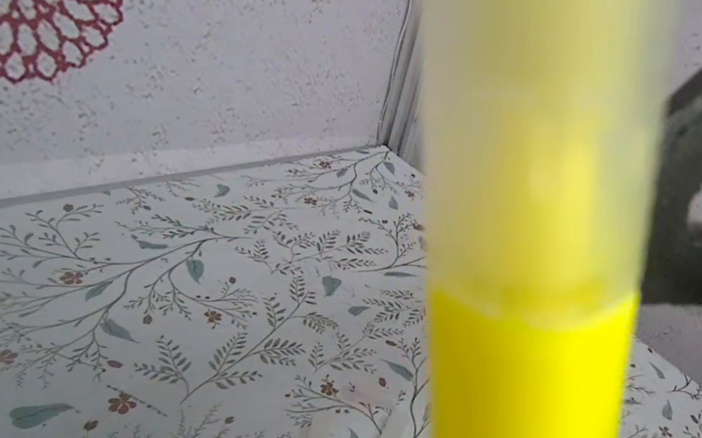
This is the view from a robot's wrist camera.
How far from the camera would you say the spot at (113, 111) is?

Estimated at 69.2 cm.

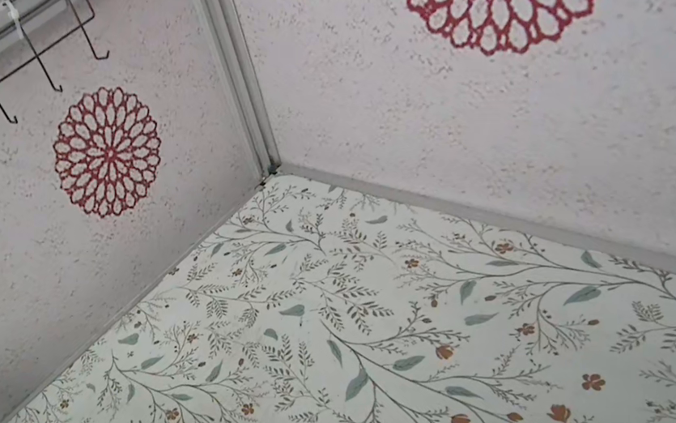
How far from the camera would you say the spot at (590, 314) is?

Estimated at 57.2 cm.

